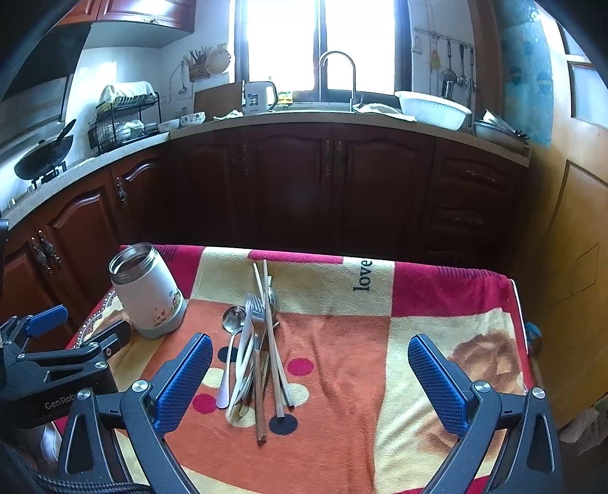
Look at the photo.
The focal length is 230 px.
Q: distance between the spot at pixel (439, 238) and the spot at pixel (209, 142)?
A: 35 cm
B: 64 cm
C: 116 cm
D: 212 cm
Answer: C
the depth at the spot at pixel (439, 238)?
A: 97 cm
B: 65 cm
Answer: A
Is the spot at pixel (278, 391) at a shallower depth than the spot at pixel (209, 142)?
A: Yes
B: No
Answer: A
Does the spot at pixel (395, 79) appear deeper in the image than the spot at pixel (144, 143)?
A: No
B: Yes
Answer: B
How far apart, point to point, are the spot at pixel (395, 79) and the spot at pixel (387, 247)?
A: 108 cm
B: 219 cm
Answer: A
